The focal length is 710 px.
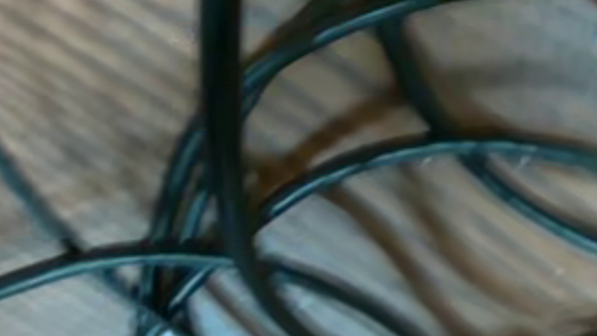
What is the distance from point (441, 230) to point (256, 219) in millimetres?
40

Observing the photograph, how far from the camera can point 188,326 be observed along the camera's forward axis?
6.54 inches

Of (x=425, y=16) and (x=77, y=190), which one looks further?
(x=77, y=190)

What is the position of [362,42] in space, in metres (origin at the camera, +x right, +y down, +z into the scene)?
(0.013, -0.025, 0.142)

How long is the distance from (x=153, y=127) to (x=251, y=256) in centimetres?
3.5

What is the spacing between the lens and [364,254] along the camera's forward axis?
6.09 inches

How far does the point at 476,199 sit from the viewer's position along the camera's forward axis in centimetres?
14.8

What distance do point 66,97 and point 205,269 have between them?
0.05 meters

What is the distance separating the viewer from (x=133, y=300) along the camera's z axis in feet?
0.54

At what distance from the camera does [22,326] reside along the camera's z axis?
17.3 centimetres

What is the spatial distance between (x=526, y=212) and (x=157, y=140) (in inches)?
3.12

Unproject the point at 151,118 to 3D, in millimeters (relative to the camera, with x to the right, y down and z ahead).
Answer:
(-31, -10, 153)

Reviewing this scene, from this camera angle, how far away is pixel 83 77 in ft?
0.50

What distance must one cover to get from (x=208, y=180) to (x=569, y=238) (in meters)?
0.08

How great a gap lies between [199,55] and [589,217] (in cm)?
8.7

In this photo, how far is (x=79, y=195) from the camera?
0.16 meters

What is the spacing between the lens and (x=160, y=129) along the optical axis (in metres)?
0.15

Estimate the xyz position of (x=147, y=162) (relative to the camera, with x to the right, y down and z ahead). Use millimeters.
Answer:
(-33, -1, 156)

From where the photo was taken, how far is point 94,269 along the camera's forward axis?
6.39 inches

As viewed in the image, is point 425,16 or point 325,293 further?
point 325,293
